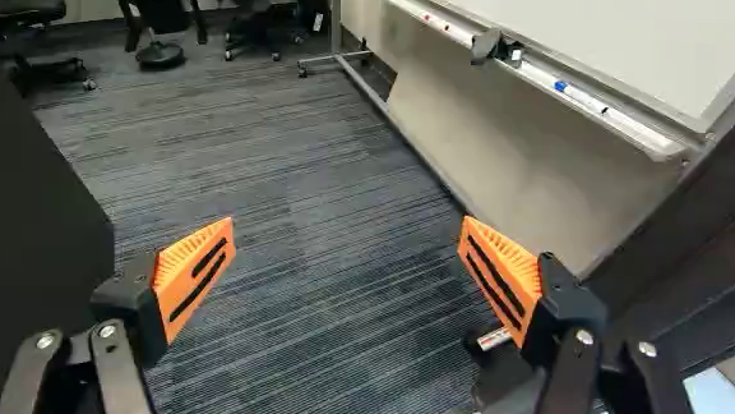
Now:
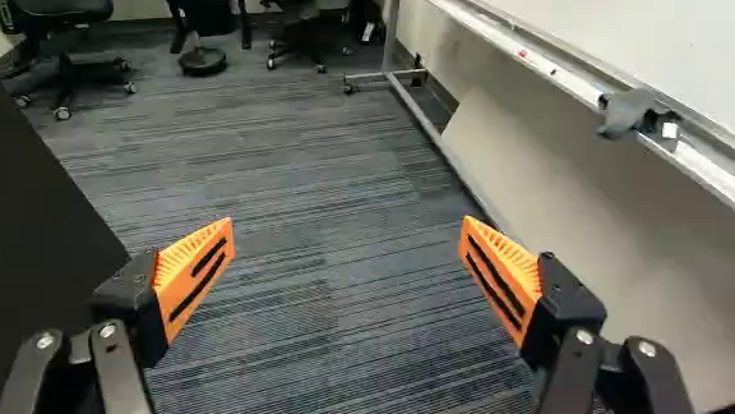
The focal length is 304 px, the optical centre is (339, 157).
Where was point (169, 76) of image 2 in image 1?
[127, 72]
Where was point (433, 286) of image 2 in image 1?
[382, 217]
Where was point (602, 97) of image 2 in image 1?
[473, 38]
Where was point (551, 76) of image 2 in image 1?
[445, 30]
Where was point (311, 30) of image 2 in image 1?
[264, 23]
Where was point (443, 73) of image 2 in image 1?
[384, 52]
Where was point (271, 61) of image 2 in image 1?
[228, 53]
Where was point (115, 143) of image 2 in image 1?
[82, 134]
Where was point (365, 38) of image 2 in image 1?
[316, 28]
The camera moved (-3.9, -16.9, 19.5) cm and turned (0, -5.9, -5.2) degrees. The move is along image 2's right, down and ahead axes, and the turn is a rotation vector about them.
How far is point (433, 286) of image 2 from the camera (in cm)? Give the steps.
In image 1: (382, 217)
Lens distortion: small
Without the rotation = (382, 217) rotated by (0, 5.9, 5.2) degrees = (409, 223)
Disparity in y = 223 − 286 = -63 px
Pixels from centre = 223 − 157 = 66 px
Depth = (focal length × move down − pixels from centre × move ahead) ÷ disparity = (304 × (-16.9) − 66 × 19.5) ÷ (-63) = (-5137.6 − 1287) ÷ (-63) = -6424.6 ÷ (-63) = 102.0 cm
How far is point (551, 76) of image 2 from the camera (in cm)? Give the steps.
In image 1: (445, 30)
Lens distortion: small
Without the rotation = (445, 30) rotated by (0, 5.9, 5.2) degrees = (493, 36)
Disparity in x = 493 − 551 = -58 px
Pixels from centre = 493 − 339 = 154 px
Depth = (focal length × move right − pixels from centre × move ahead) ÷ disparity = (304 × (-3.9) − 154 × 19.5) ÷ (-58) = (-1185.6 − 3003) ÷ (-58) = -4188.6 ÷ (-58) = 72.2 cm
